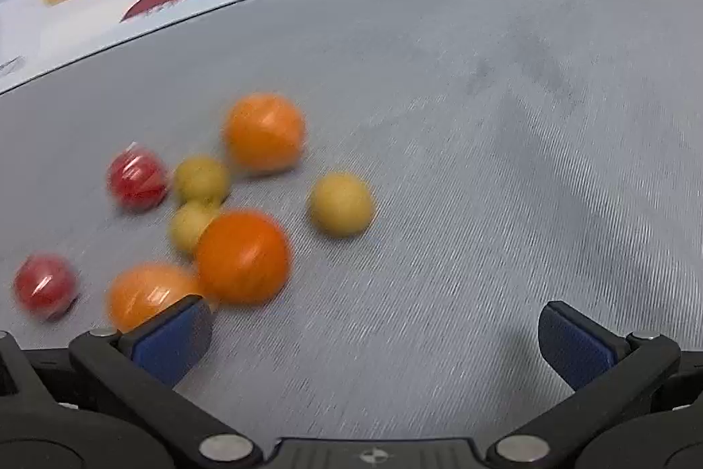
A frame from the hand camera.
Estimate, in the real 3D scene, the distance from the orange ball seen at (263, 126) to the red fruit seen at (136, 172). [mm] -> 67 millimetres
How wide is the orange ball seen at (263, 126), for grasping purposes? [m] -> 0.038 metres
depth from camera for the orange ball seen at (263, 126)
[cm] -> 22.0 centimetres
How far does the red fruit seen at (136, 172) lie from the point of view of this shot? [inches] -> 8.7 inches
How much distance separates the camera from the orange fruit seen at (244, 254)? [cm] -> 17.5 centimetres
